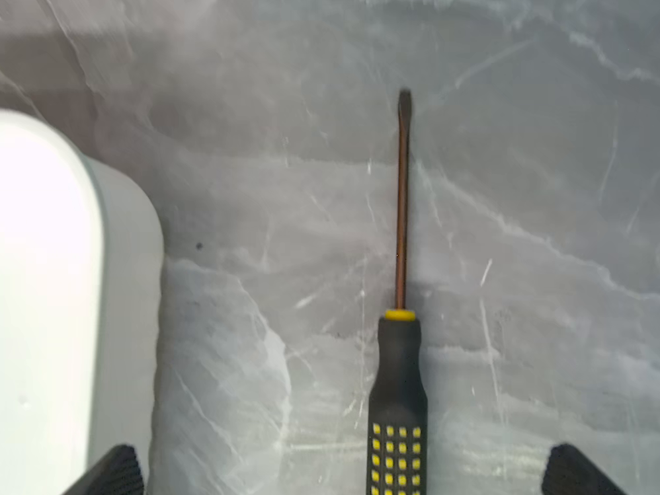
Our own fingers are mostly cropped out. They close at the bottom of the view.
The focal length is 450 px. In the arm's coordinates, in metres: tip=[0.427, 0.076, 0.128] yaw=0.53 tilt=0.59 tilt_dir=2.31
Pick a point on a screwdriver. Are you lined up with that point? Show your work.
Screwdriver: at (397, 396)
Where the gripper would land: (388, 377)
Gap right in the picture ≈ 0.005 m
Gap up in the picture ≈ -0.006 m
Picture right, in the arm's axes = (cos(yaw), sin(yaw)) = (cos(0.53), sin(0.53)) = (0.863, 0.506)
Picture up, in the arm's axes = (-sin(yaw), cos(yaw)) = (-0.506, 0.863)
Move = gap right * picture right + gap up * picture up = 0.005 * (0.863, 0.506) + (-0.006) * (-0.506, 0.863) = (0.007, -0.003) m
Target = tip + move = (0.427, 0.076) + (0.007, -0.003) = (0.434, 0.073) m
Distance to move = sqrt(0.007^2 + (-0.003)^2) = 0.008 m
Lined up (within 0.02 m)? 0.008 < 0.02, so yes
